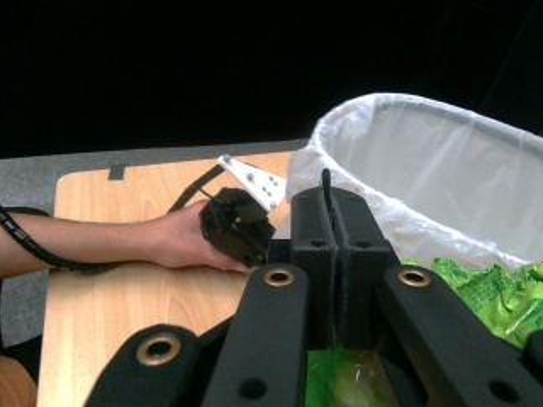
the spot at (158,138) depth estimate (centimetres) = 146
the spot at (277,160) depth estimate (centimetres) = 67
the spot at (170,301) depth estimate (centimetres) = 42
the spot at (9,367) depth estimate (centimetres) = 40
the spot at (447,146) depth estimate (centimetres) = 34
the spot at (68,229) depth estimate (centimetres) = 40
